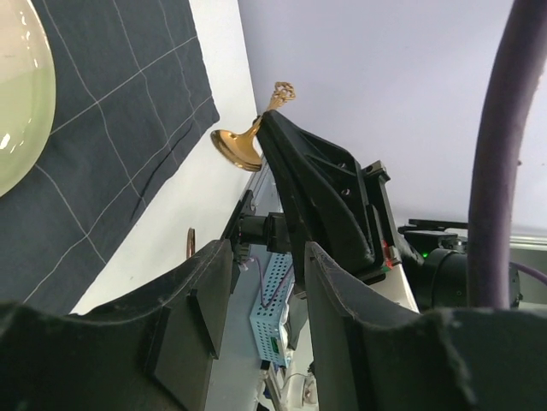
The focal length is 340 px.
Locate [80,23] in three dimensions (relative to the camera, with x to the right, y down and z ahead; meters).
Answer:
(-0.181, -0.170, 0.304)

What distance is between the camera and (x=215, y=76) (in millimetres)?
579

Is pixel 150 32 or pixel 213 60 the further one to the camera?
pixel 213 60

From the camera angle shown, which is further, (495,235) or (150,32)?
(150,32)

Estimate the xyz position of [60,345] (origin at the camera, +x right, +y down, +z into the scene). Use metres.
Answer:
(-0.026, 0.016, 0.040)

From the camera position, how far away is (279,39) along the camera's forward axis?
724 mm

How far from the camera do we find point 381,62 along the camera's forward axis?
0.701 metres

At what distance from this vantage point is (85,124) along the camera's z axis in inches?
12.41

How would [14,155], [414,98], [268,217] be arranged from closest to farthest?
[14,155] → [268,217] → [414,98]

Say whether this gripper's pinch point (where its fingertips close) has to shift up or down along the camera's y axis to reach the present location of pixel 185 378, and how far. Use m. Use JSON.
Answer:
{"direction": "down", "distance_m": 0.024}

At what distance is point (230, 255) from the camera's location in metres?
0.141

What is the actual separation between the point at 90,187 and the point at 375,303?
0.324 metres

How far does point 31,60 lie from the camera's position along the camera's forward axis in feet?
0.838

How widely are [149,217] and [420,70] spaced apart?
609 mm

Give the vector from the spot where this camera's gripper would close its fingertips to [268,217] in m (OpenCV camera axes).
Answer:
(-0.012, 0.002, 0.531)

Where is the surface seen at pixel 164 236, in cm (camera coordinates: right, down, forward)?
(-15.5, 3.9, 46.0)

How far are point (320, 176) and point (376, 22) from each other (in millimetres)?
577

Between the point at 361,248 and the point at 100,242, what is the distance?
10.76 inches

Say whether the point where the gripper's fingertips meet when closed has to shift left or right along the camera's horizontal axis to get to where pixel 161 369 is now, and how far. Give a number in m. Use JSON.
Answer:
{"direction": "left", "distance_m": 0.017}

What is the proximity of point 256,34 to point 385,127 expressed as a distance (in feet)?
1.181

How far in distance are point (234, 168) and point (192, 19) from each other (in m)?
0.283

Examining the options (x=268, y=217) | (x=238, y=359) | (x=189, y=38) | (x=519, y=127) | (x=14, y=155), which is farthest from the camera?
(x=238, y=359)

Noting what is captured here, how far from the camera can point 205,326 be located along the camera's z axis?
9.7 centimetres

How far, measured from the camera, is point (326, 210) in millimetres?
218

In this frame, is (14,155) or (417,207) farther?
(417,207)

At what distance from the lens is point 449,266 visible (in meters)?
0.244

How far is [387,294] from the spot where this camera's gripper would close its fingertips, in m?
0.095
